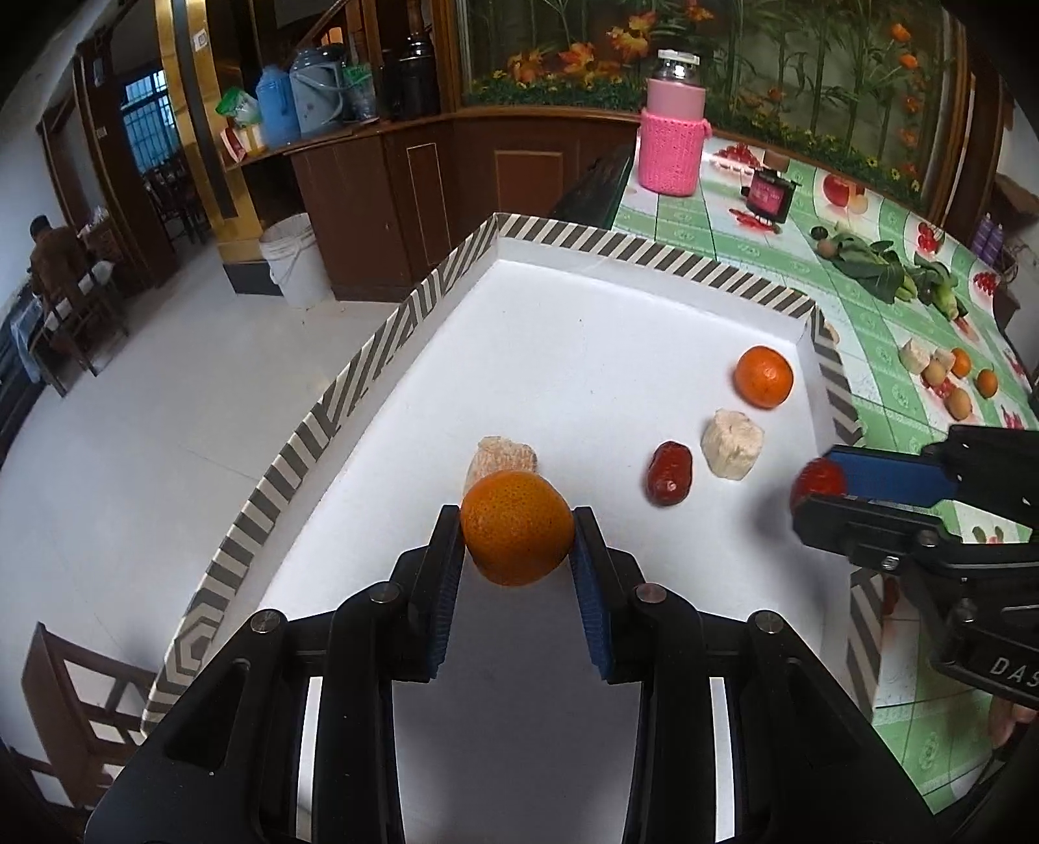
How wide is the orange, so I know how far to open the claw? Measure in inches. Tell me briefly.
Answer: Maybe 1.2 in.
